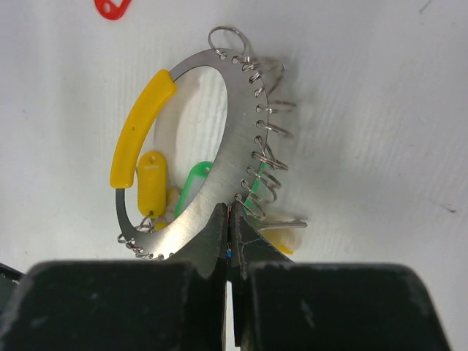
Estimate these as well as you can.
If the gripper ignored the item closer to the image's top edge, which of the red tag at <106, 12> or the yellow tag at <151, 168> would it pick? The yellow tag.
Does the right half of the photo contain less or more of the red tag at <106, 12> than the left half? Less.
